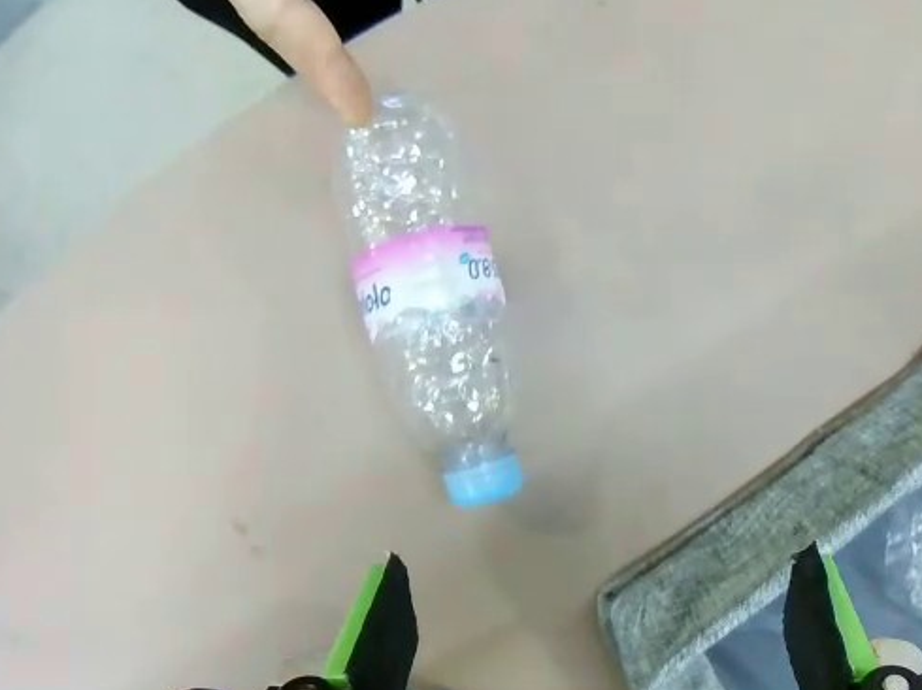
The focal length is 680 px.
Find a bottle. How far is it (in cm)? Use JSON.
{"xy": [428, 285], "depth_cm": 24.9}
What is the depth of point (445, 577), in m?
0.304
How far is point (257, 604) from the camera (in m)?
0.296
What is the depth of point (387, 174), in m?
0.254
